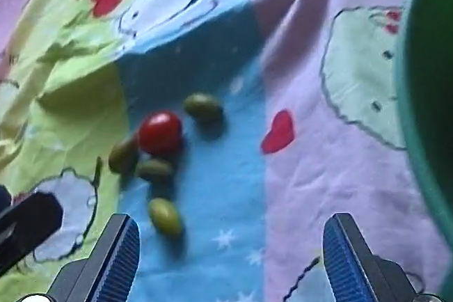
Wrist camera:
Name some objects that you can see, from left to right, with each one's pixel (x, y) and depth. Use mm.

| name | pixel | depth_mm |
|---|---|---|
| green olive | [122, 159] | 299 |
| green olive | [152, 170] | 273 |
| red cherry tomato | [160, 133] | 279 |
| green olive | [163, 213] | 252 |
| green olive | [203, 107] | 276 |

